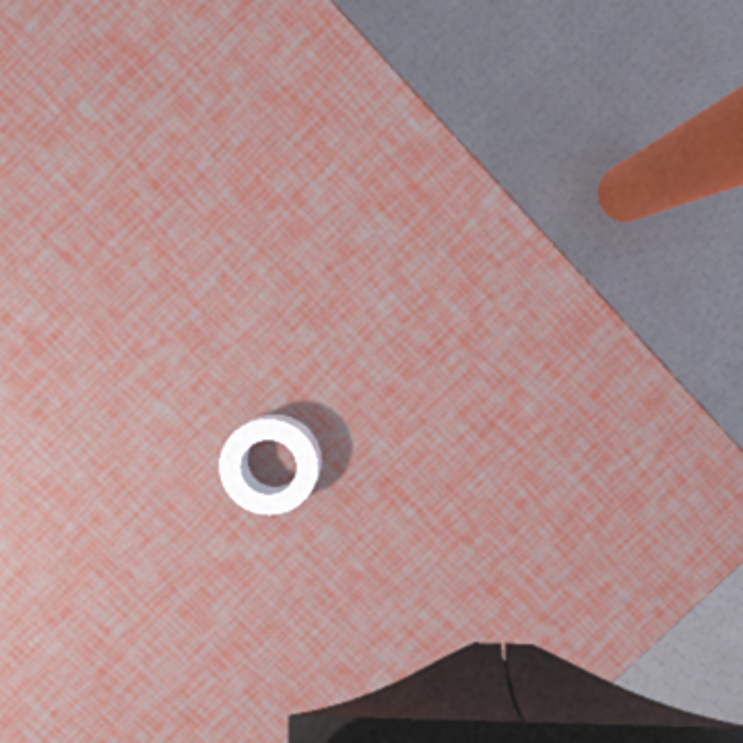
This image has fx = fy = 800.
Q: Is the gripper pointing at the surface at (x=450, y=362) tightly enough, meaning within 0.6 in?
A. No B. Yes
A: A
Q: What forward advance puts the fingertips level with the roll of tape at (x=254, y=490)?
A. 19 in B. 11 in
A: B
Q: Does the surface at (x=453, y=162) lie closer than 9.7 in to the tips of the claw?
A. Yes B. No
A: B
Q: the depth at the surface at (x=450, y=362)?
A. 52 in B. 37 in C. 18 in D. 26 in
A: C
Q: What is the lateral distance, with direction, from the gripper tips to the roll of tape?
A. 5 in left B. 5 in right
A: A
